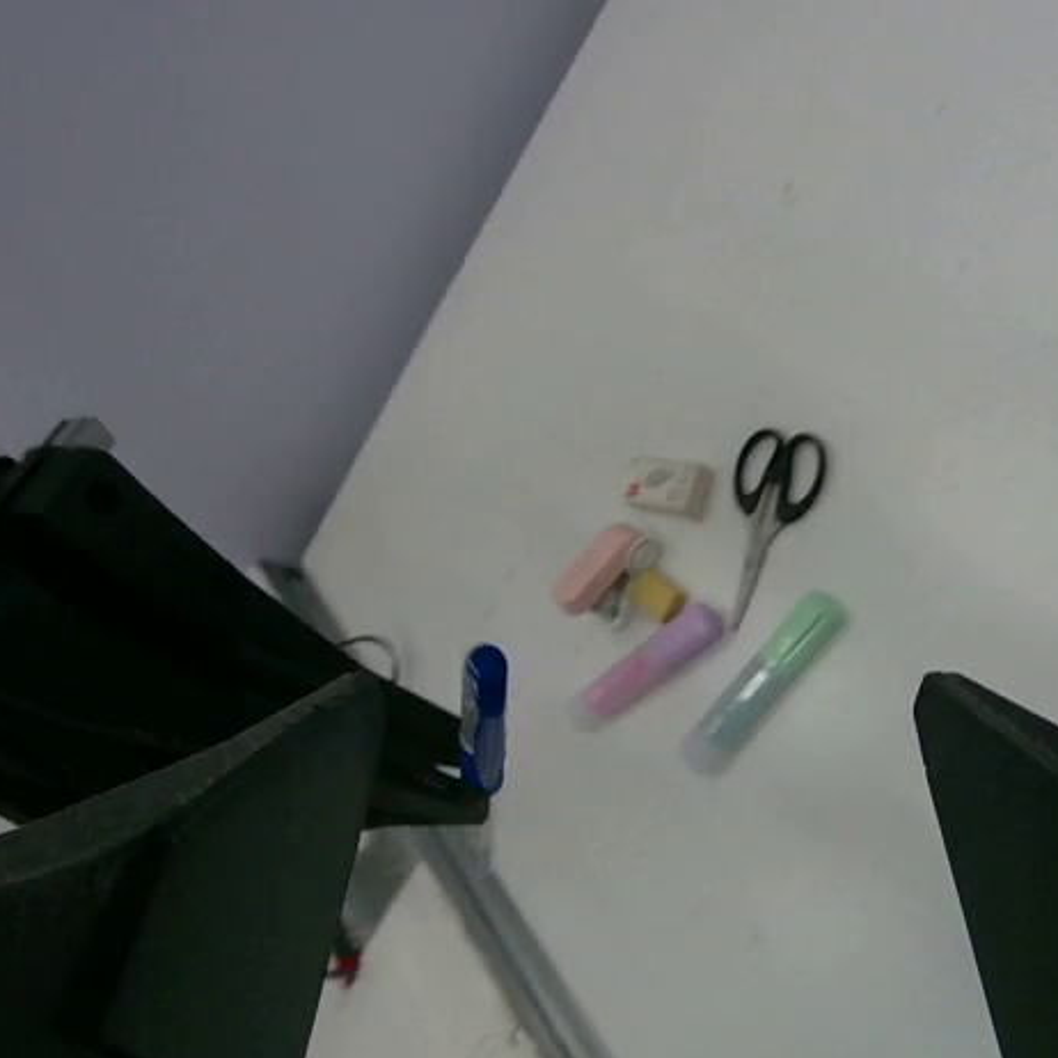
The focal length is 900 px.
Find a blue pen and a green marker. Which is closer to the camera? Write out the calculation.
Blue pen: pixel (482, 692), depth ≈ 21.7 cm
Green marker: pixel (818, 617), depth ≈ 46.5 cm
Comparison: 21.7 < 46.5
Answer: blue pen
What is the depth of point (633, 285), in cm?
62.8
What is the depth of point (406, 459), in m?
0.764
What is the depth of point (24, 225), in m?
0.634
